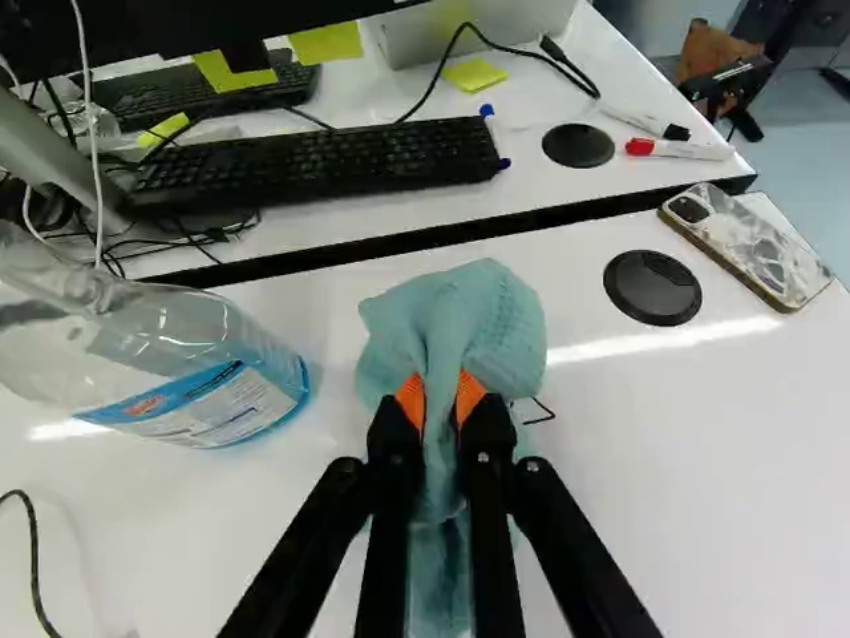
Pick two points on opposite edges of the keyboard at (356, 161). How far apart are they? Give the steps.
Real size ≈ 42.4 cm
Opposite edges: (133, 186), (493, 146)
Size in the image = sqrt((493 - 133)^2 + (186 - 146)^2) = 362 px
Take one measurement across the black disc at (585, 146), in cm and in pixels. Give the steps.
Real size ≈ 8.9 cm
Opposite edges: (543, 146), (614, 146)
Size in the image = 614 - 543 = 71 px
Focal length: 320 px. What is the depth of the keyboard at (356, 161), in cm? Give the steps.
Depth = focal length * real size / size in the image = 320 * 42.4 / 362 = 37.5 cm
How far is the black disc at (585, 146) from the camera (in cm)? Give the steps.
Depth = focal length * real size / size in the image = 320 * 8.9 / 71 = 40.1 cm
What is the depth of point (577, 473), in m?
0.242
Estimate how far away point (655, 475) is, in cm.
23.8
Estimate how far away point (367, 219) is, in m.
0.371
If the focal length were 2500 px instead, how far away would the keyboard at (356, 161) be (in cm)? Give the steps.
Depth = focal length * real size / size in the image = 2500 * 42.4 / 362 = 292.8 cm
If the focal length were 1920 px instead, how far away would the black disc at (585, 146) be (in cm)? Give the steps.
Depth = focal length * real size / size in the image = 1920 * 8.9 / 71 = 240.7 cm
